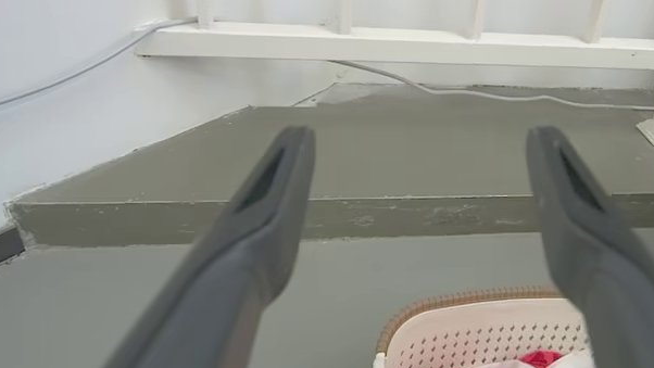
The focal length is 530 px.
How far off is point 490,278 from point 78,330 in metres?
0.51

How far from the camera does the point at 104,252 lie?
2.550 ft

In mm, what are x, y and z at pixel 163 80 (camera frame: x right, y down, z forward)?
(-235, -152, 797)

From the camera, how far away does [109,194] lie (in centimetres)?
75.4

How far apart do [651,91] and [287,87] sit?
2.485 ft

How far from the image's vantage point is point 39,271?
2.469ft

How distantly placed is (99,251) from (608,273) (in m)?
0.79

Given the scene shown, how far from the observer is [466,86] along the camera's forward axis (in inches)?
40.62

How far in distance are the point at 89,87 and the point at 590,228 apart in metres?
0.74

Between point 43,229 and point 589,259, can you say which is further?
point 43,229

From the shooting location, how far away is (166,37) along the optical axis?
732 millimetres

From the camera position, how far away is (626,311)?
0.220 feet

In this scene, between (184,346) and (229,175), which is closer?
(184,346)

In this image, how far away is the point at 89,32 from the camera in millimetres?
681

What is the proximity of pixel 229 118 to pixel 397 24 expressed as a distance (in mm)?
361

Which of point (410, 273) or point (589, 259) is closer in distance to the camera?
point (589, 259)

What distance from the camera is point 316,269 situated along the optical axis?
74.8 centimetres

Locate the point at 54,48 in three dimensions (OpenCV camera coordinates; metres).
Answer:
(-0.322, -0.164, 0.662)

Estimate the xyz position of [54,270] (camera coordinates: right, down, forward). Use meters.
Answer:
(-0.348, 0.109, 0.755)

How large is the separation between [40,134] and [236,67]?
11.70 inches

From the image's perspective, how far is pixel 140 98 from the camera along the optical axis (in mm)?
787
